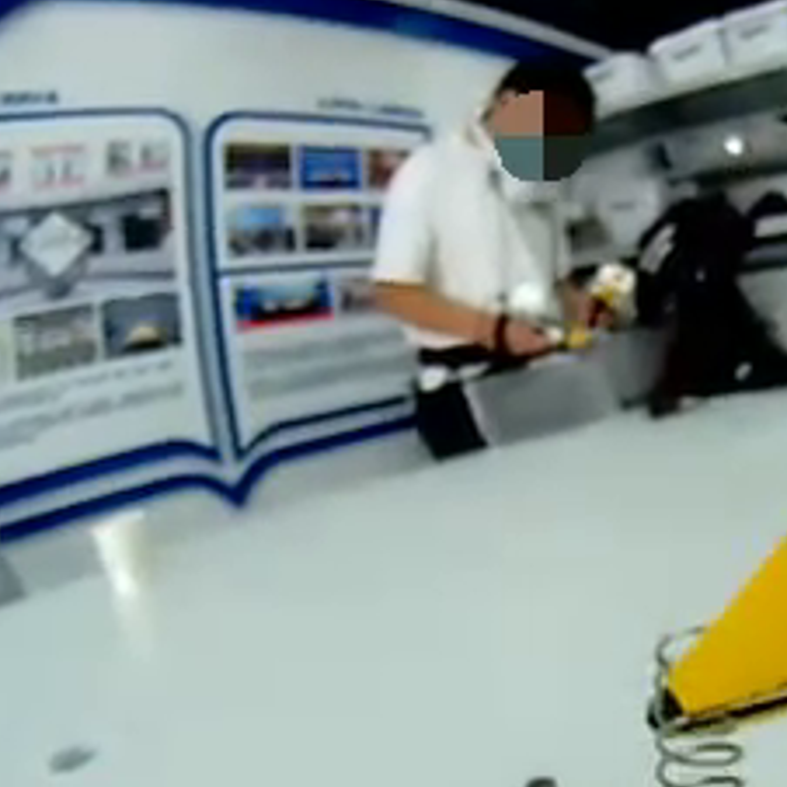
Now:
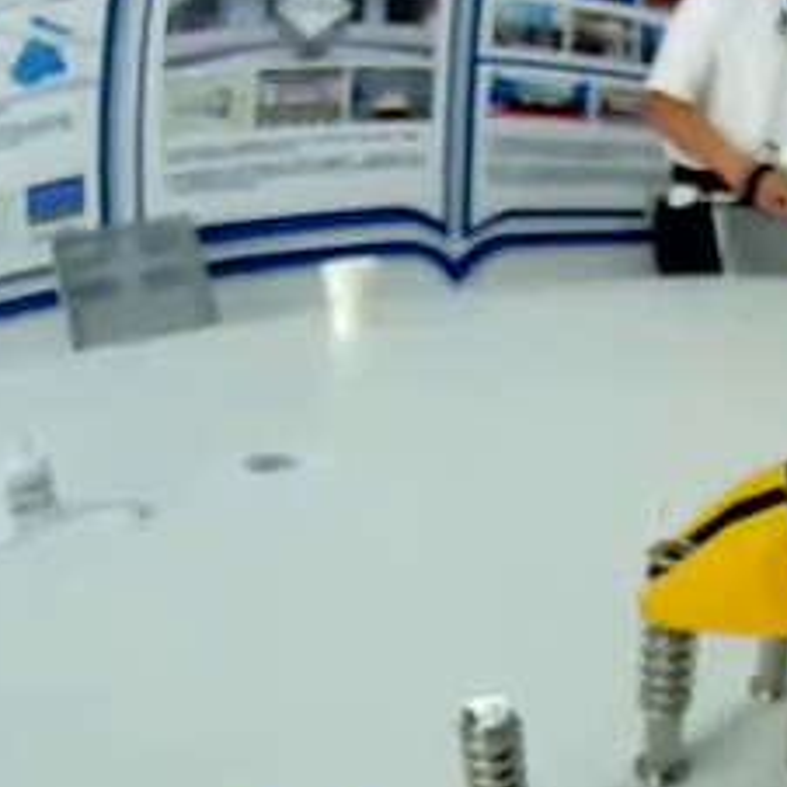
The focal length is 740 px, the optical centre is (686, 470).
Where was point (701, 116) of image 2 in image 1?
[434, 292]
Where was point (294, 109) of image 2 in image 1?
[51, 354]
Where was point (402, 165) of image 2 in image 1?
[162, 397]
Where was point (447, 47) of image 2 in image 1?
[187, 265]
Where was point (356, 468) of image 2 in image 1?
[149, 752]
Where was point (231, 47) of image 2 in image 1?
out of view
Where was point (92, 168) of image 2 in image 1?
out of view
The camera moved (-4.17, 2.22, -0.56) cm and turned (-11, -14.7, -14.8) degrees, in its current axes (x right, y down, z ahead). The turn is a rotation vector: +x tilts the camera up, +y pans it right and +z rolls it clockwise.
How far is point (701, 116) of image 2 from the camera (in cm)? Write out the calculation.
Match in image 1: (434, 292)
Lens distortion: too large to triangulate
Depth by eye ≈ 141.0 cm
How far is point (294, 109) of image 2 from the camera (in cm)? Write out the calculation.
Match in image 1: (51, 354)
Lens distortion: too large to triangulate
Depth by eye ≈ 169.0 cm
